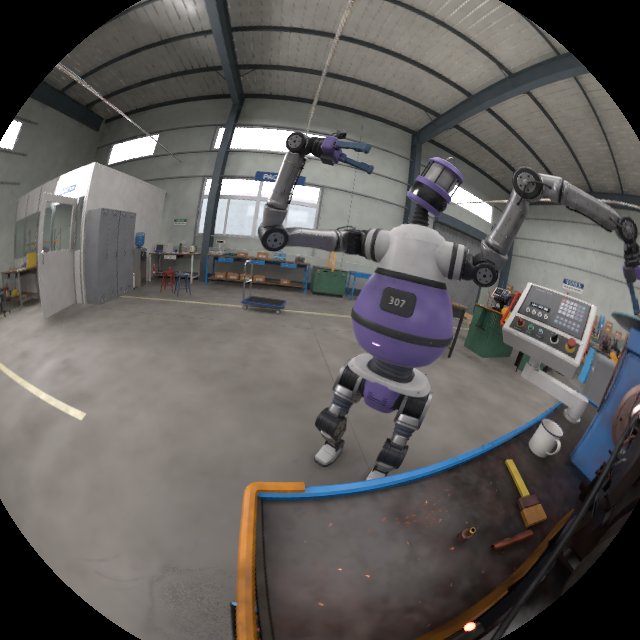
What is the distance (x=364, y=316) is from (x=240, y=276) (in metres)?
6.022

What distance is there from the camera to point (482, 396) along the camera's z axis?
1959 mm

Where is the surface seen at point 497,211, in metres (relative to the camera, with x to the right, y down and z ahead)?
(8.058, -4.925, 6.878)

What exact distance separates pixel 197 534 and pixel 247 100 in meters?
9.010

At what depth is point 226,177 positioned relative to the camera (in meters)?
5.193

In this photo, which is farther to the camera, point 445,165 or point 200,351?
point 200,351

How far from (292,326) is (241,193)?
40.054 ft

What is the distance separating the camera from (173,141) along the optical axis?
169.63 inches

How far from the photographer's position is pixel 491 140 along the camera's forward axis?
156.16 inches

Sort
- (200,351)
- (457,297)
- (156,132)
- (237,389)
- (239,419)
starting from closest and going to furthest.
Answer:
(239,419) < (237,389) < (200,351) < (156,132) < (457,297)

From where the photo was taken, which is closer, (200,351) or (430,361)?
(430,361)

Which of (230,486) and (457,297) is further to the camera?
(457,297)

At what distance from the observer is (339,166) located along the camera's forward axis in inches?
221.09

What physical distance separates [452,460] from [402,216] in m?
7.553

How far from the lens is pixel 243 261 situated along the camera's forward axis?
5896mm

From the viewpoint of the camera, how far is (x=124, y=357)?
1612mm

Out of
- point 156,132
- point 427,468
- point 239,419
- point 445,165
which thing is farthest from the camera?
point 156,132

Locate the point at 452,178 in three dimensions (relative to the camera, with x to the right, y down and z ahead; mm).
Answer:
(449, -479, 546)

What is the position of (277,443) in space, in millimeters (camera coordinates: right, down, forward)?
(-267, 775, 1222)

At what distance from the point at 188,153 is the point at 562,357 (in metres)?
8.374

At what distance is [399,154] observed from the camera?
5622 mm

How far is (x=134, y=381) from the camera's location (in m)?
1.366

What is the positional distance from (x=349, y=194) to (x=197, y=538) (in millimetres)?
7394
